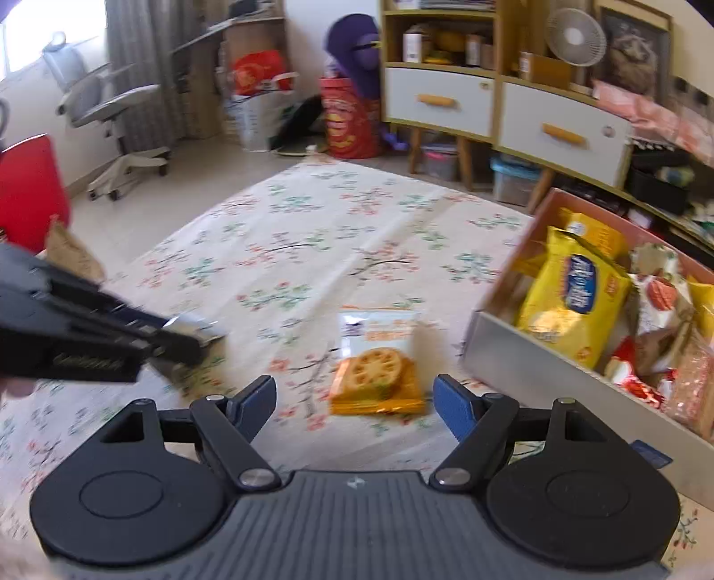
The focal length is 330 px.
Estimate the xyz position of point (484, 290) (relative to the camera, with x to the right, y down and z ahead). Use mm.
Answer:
(96, -10, 233)

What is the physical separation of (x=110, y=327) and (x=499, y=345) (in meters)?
0.181

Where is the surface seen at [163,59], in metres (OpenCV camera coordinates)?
(-1.244, -1.599, 1.453)

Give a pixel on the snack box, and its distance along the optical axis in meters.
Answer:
(520,361), 0.144 meters

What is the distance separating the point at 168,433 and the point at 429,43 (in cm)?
117.6

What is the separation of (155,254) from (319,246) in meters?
0.179

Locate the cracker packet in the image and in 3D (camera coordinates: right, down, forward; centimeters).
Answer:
[375, 357], at (1.2, 3.0, 18.2)

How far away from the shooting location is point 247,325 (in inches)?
8.82

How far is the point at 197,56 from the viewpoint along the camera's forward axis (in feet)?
4.781

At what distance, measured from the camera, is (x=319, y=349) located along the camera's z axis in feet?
0.673

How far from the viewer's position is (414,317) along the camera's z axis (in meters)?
0.213

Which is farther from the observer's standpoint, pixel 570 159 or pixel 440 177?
pixel 440 177

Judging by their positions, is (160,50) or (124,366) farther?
(160,50)

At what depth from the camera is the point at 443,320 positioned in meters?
0.215

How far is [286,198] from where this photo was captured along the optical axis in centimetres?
35.5

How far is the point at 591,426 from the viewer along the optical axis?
66mm

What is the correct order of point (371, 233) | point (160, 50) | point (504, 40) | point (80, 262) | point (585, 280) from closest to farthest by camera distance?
point (585, 280) → point (371, 233) → point (80, 262) → point (504, 40) → point (160, 50)

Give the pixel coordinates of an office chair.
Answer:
[112,116]

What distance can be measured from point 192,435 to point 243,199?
0.340 m

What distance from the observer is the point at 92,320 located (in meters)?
0.111
